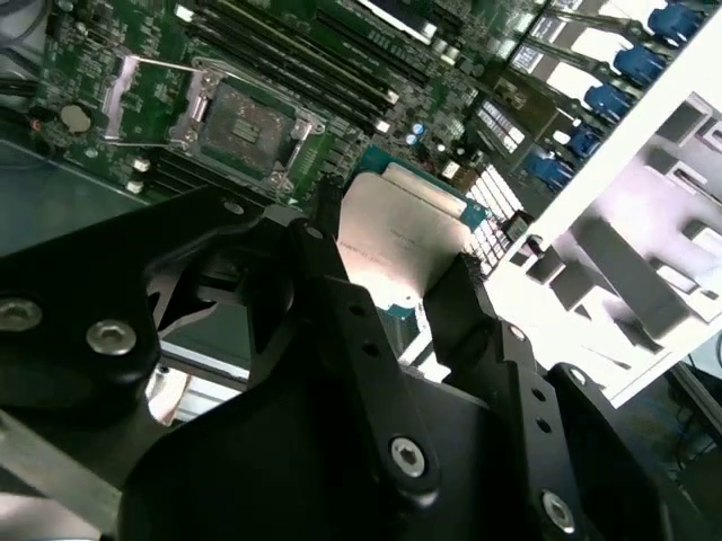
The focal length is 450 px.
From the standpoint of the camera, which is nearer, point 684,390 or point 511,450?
point 511,450

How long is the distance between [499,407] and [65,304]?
79mm

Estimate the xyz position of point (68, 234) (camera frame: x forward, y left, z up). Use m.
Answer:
(0.075, 0.049, 0.006)

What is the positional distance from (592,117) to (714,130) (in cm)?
19.2

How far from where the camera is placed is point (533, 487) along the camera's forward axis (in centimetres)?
6.8

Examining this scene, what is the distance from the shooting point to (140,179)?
34.2cm

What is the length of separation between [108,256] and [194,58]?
0.286 metres

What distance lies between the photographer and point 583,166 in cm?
20.5

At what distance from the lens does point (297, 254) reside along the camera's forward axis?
0.324 feet

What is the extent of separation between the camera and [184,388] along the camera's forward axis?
1.686 ft

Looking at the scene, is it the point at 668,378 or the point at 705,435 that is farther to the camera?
the point at 705,435

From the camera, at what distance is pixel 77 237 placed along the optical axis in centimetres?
7.5

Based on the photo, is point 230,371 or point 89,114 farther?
point 89,114

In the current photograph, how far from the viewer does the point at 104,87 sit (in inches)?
12.63

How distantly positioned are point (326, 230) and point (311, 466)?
63mm

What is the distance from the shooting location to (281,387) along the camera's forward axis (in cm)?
7.3

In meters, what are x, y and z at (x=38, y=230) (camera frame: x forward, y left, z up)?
(0.284, 0.205, 0.024)

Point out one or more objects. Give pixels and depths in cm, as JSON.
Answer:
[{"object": "cpu", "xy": [406, 225], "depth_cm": 14.2}]
